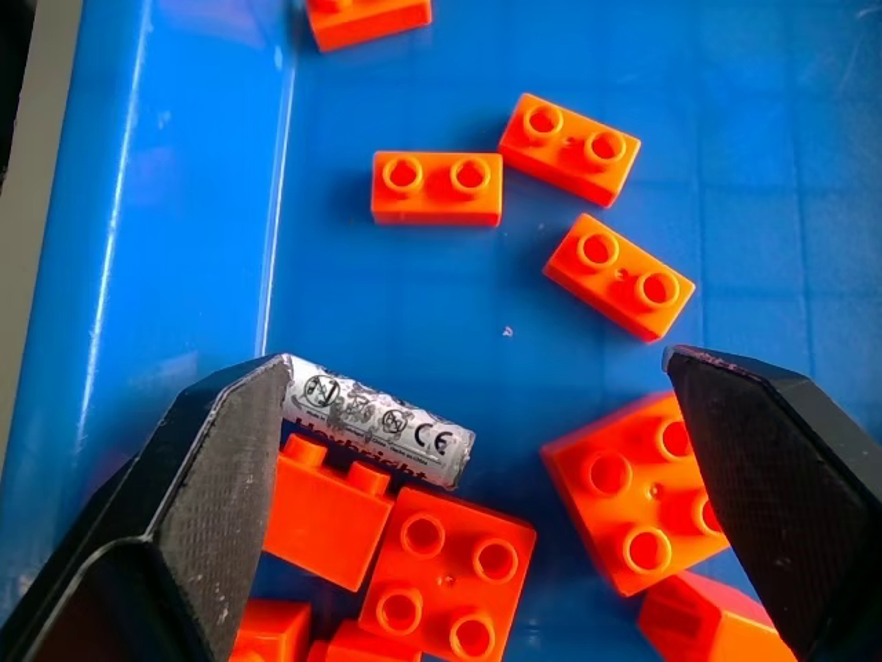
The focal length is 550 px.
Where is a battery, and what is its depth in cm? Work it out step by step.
Location: (379, 417)
Opposite edges: (362, 451), (386, 394)
Size in pixels = √((386 − 362)² + (451 − 394)²) = 62 px
Physical size ≈ 1.3 cm
Depth = focal length × physical size ÷ size in pixels = 550 × 1.3 ÷ 62 = 11.5 cm
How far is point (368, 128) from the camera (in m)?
0.136
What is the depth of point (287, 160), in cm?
13.5
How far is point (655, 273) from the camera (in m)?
0.118
